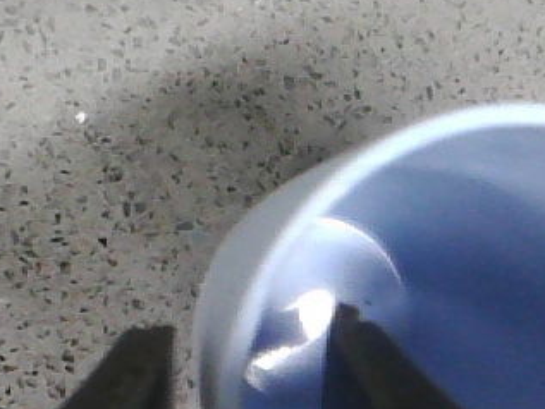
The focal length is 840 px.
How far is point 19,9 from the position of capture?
19.8cm

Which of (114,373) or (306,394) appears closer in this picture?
(114,373)

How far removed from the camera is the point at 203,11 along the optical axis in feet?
0.683

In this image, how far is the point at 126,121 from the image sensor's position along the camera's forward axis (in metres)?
0.201

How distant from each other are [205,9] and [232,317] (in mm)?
126

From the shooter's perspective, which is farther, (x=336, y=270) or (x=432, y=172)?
(x=336, y=270)

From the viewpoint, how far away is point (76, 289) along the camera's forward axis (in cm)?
19.5

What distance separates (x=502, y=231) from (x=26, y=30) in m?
0.118

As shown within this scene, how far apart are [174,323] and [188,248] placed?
18 mm

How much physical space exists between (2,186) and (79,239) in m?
0.021

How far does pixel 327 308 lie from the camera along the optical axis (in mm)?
206

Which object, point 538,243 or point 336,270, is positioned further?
point 336,270

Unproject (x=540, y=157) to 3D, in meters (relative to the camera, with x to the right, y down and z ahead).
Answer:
(0.042, -0.007, 0.133)

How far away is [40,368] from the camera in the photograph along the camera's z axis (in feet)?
0.629

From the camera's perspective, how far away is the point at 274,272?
100 mm

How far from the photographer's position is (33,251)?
0.194 metres

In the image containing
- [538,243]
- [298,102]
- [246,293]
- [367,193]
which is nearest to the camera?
[246,293]

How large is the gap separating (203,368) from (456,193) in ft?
0.245

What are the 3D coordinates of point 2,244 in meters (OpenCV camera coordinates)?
(-0.062, 0.009, 0.192)

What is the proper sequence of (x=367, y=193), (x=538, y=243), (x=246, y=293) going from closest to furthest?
(x=246, y=293) < (x=538, y=243) < (x=367, y=193)

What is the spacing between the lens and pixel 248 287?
0.100 m

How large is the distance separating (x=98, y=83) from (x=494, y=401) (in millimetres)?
113

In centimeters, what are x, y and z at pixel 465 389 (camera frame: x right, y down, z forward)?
(3.9, 3.8, 17.5)
